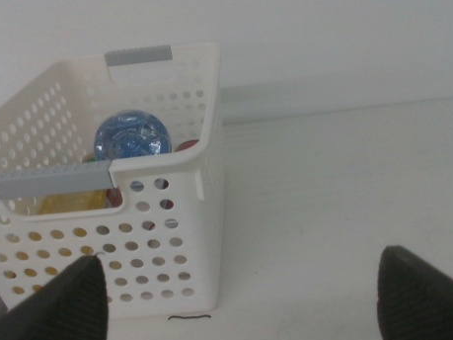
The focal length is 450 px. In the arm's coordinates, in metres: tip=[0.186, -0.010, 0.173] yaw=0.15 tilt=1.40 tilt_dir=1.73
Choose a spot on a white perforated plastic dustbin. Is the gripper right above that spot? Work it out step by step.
White perforated plastic dustbin: pixel (159, 250)
Where the gripper would land: below the image
Error right in the image ≈ -0.053 m
Error up in the image ≈ 0.124 m
Image right, in the arm's axes = (cos(yaw), sin(yaw)) = (cos(0.15), sin(0.15)) = (0.989, 0.149)
Image up, in the arm's axes = (-sin(yaw), cos(yaw)) = (-0.149, 0.989)
Move = error right × image right + error up × image up = -0.053 × (0.989, 0.149) + 0.124 × (-0.149, 0.989) = (-0.071, 0.115) m
New position = tip + move = (0.186, -0.010) + (-0.071, 0.115) = (0.115, 0.105) m
Distance to move = √((-0.071)² + 0.115²) = 0.135 m
Lined up (within 0.02 m)? 0.135 ≥ 0.02, so no
